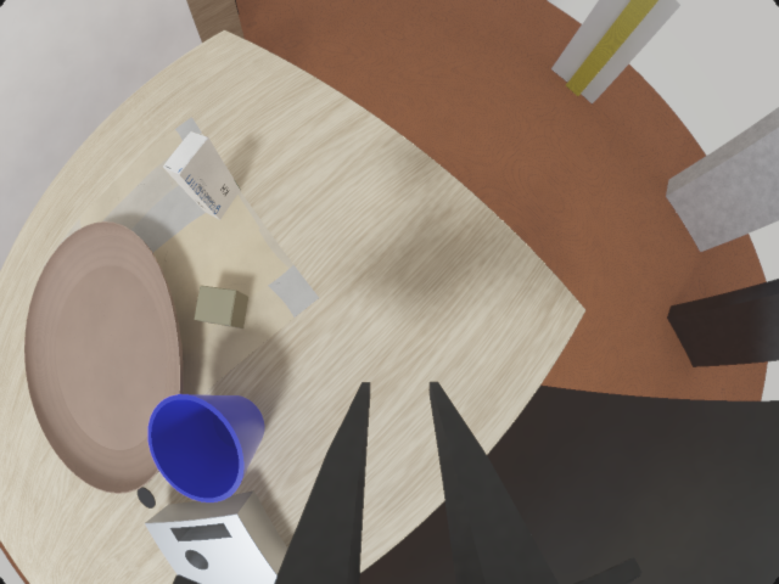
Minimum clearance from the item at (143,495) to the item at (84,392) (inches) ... 0.8
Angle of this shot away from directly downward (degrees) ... 13
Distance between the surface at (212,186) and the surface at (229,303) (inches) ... 3.8
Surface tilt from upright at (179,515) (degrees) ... 1
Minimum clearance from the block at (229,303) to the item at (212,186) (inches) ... 2.6
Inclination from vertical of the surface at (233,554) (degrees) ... 90
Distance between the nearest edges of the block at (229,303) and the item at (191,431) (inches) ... 2.0
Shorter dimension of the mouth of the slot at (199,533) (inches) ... 0.6
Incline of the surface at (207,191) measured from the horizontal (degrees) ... 90
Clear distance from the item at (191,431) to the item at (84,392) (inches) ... 0.4
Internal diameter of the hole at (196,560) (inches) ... 0.9
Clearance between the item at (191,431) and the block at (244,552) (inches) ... 1.3
